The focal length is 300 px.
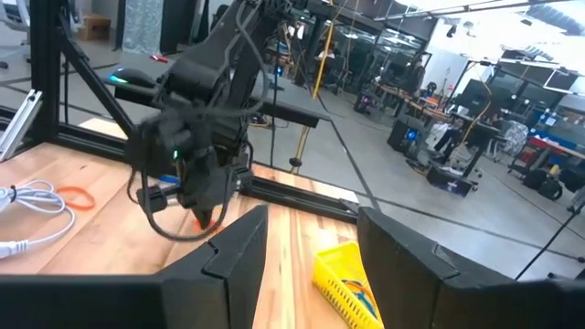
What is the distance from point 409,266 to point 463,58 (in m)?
5.792

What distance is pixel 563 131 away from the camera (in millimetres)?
4669

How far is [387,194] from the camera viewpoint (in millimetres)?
3252

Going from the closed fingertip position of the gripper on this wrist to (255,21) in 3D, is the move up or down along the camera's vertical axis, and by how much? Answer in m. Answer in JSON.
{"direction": "up", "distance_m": 0.250}

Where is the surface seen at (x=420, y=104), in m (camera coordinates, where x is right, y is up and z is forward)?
(2.163, 1.018, 4.904)

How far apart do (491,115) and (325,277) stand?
4.523 meters

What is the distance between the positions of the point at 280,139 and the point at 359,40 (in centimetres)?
286.8

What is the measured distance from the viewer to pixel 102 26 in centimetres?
469.2

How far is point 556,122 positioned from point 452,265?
248.53 inches

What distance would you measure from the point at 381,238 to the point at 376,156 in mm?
4464

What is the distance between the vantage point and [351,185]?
311.3 cm

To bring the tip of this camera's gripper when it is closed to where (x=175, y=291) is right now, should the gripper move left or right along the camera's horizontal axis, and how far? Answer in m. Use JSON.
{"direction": "left", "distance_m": 0.025}

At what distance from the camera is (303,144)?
1.371 m

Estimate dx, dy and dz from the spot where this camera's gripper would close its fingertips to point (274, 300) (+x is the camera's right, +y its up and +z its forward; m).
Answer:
(-0.034, -0.188, 0.346)

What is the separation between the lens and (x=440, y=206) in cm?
339.9

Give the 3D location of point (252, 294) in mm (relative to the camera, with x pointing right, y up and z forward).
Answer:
(-10, -36, 82)

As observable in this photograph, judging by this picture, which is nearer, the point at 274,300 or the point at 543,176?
the point at 274,300

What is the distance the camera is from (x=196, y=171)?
0.413m

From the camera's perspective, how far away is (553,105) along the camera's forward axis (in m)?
4.656

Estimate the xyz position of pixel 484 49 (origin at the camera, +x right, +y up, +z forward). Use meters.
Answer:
(3.118, 1.855, 4.689)

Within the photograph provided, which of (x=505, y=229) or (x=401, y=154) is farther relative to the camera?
(x=401, y=154)

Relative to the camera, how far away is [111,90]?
3.045ft

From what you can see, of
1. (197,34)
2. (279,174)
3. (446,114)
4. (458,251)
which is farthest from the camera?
(197,34)

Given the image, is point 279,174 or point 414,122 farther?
point 414,122

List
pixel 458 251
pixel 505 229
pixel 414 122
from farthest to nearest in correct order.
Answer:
pixel 414 122 → pixel 505 229 → pixel 458 251

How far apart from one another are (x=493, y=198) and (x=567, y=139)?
1.705 m

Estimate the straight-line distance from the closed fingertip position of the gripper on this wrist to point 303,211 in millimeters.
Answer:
613
